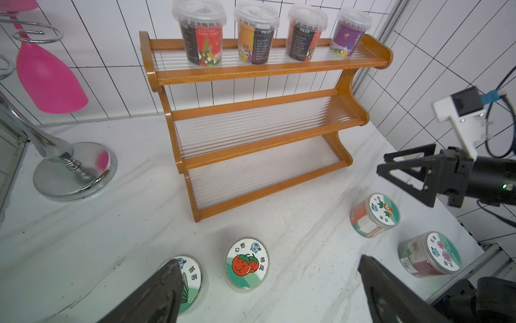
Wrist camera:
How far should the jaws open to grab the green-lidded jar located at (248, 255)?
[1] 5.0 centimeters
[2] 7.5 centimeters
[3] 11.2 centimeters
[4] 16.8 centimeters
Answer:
2
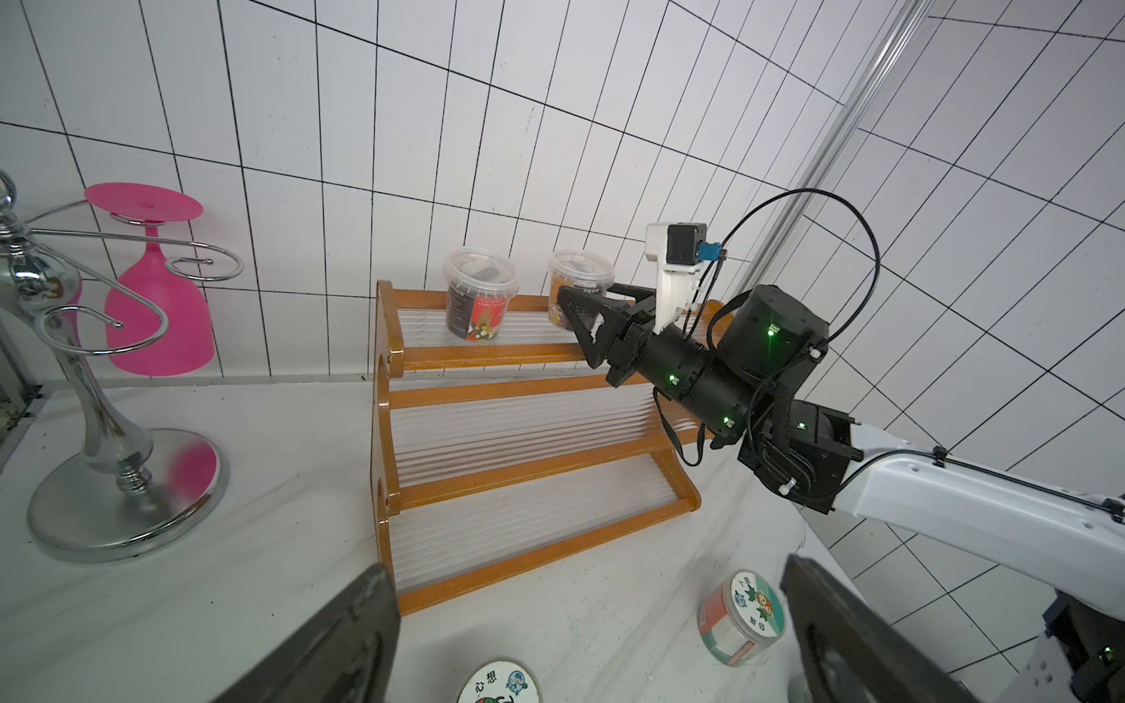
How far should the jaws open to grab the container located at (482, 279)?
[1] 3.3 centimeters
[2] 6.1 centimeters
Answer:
2
